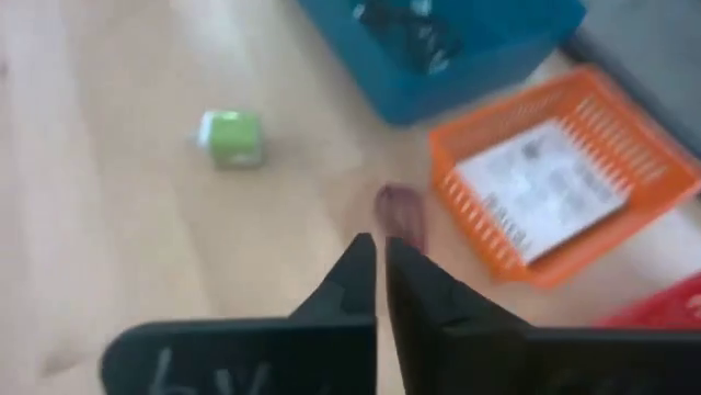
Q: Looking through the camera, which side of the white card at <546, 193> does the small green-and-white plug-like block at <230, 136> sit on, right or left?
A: Left
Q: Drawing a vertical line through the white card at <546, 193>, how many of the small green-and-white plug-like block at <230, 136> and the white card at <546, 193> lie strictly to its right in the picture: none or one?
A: None
